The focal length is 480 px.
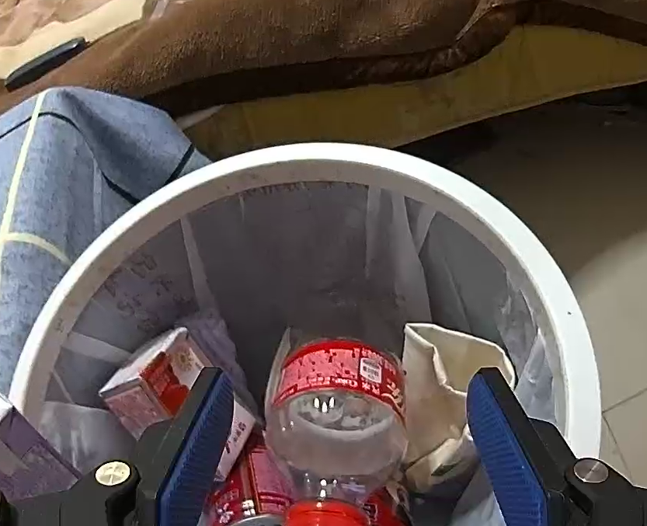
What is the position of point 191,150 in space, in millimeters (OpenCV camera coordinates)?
(-135, -114, 468)

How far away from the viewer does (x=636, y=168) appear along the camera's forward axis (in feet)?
2.55

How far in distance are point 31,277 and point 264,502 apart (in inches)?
7.30

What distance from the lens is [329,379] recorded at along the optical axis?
18.9cm

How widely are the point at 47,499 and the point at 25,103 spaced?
1.450 ft

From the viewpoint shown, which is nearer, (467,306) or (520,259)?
(520,259)

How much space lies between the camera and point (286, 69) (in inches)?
20.26

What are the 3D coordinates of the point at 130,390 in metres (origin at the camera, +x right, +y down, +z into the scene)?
(-0.091, 0.059, 0.206)

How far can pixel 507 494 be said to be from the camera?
3.27 inches

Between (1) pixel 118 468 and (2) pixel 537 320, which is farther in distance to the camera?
(2) pixel 537 320

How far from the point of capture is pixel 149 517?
68 millimetres

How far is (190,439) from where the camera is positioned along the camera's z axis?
0.09 meters

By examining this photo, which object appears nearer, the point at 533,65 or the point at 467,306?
the point at 467,306

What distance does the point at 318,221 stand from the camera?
0.24 metres

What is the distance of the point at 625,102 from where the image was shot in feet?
2.78

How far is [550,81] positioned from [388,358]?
0.55 meters

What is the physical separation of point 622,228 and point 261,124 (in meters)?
0.62

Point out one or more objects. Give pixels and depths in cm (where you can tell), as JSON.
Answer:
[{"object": "bin", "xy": [544, 281], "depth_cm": 15.5}, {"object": "red carton", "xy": [155, 382], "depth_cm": 21.0}, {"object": "clear bottle", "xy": [338, 429]}]
